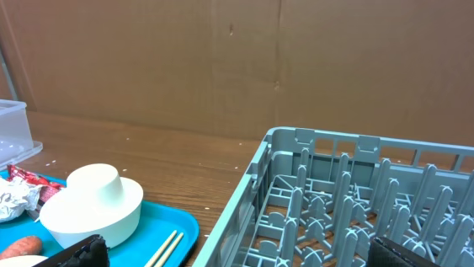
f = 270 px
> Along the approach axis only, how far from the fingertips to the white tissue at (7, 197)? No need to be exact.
~9 inches
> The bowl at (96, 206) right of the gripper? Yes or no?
no
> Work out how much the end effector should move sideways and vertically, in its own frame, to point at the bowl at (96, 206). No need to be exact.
left 7 inches; down 5 inches
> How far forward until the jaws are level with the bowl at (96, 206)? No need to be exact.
~8 inches
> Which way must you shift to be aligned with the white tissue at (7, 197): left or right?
left
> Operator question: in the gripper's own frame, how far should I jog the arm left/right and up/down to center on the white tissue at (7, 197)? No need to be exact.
left 12 inches; down 6 inches
